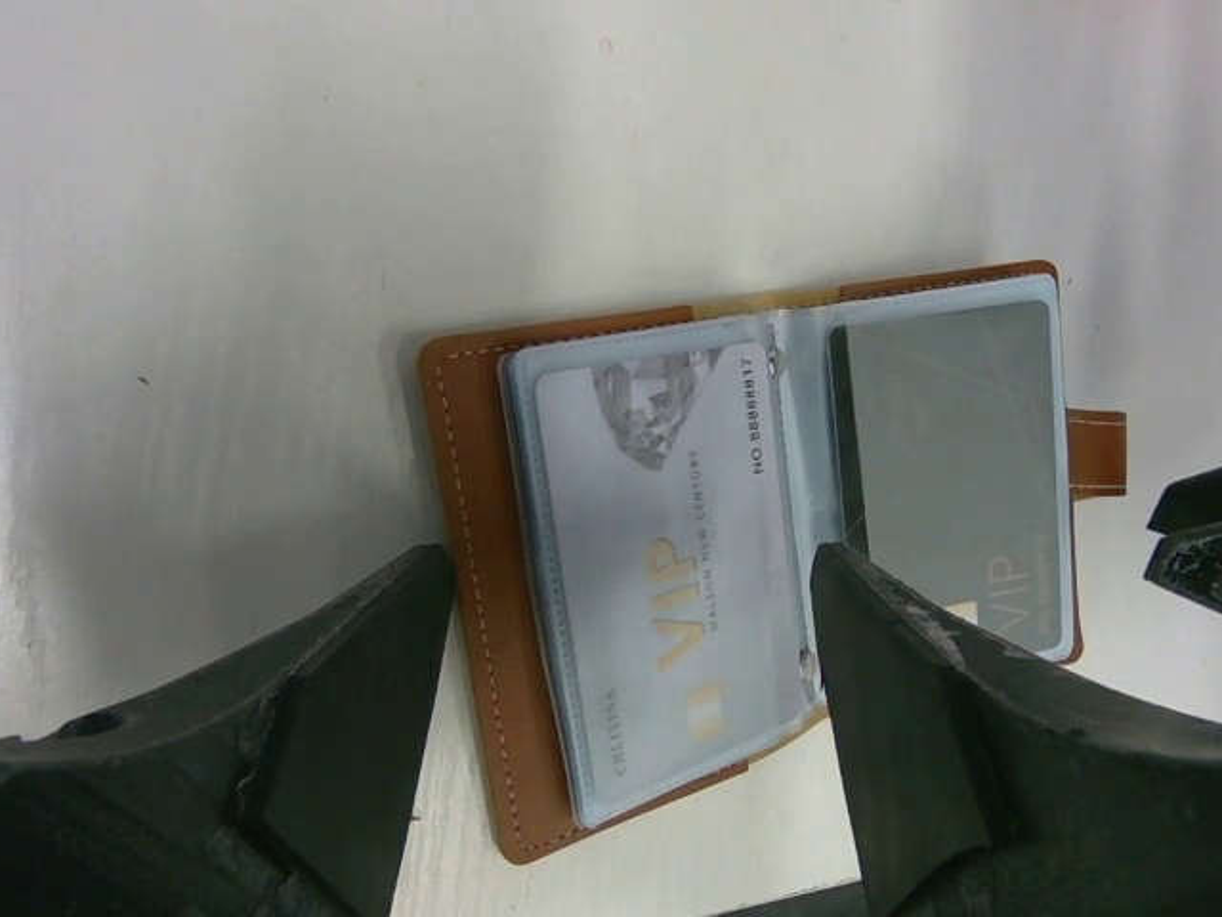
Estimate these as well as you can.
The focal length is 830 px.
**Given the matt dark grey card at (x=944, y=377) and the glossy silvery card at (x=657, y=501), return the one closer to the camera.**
the glossy silvery card

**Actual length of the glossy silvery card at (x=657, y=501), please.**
3.5 in

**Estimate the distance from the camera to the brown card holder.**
6.1 in

